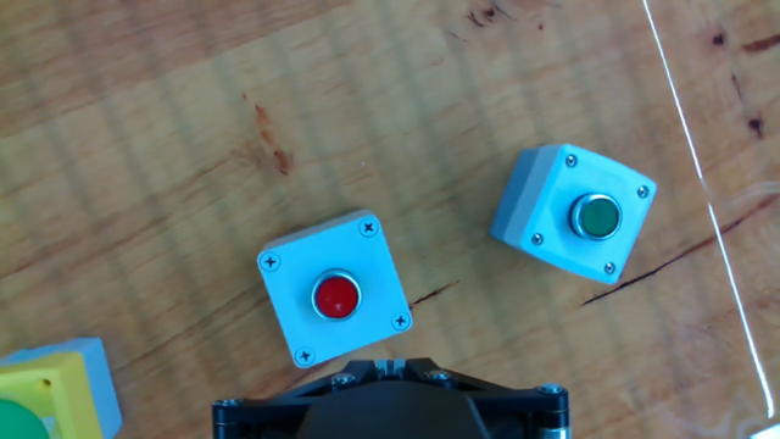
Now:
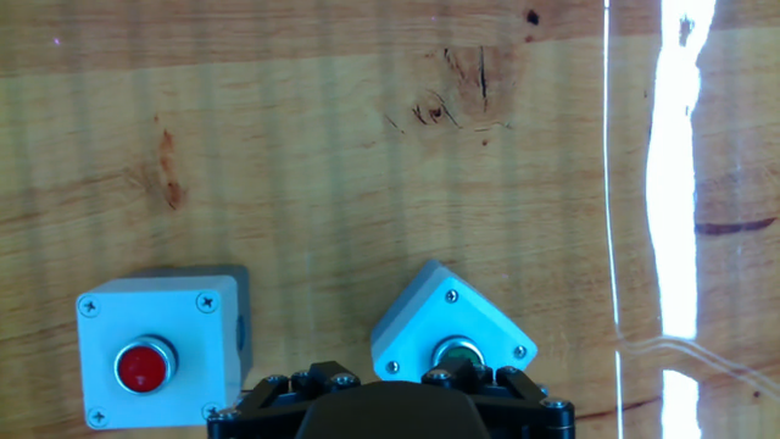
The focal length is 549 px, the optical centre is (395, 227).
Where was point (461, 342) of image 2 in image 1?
[591, 197]
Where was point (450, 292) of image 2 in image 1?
[568, 157]
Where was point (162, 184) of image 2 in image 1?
[269, 155]
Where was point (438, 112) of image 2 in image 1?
[491, 12]
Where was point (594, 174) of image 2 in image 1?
[643, 26]
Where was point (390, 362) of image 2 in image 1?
[533, 236]
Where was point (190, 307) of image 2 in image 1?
[355, 236]
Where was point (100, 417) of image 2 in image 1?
[306, 356]
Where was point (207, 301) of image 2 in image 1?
[368, 227]
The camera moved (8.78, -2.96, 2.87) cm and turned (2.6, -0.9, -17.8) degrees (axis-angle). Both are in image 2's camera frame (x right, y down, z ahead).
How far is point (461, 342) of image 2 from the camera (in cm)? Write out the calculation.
Same point in image 1: (591, 197)
Lens distortion: small
Corrected for the turn = (591, 197) rotated by (-2.6, 0.9, 17.8) degrees = (597, 285)
Disparity in x = 597 - 461 = 136 px
Pixels from centre = 597 - 395 = 202 px
Depth = (focal length × move right - pixels from centre × move ahead) / disparity = (549 × 8.78 - 202 × 2.87) / 136 = (4820.22 - 579.74) / 136 = 4240.48 / 136 = 31.2 cm
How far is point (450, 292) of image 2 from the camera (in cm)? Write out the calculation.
Same point in image 1: (568, 157)
Lens distortion: small
Corrected for the turn = (568, 157) rotated by (-2.6, 0.9, 17.8) degrees = (586, 239)
Disparity in x = 586 - 450 = 136 px
Pixels from centre = 586 - 395 = 191 px
Depth = (focal length × move right - pixels from centre × move ahead) / disparity = (549 × 8.78 - 191 × 2.87) / 136 = (4820.22 - 548.17) / 136 = 4272.05 / 136 = 31.4 cm
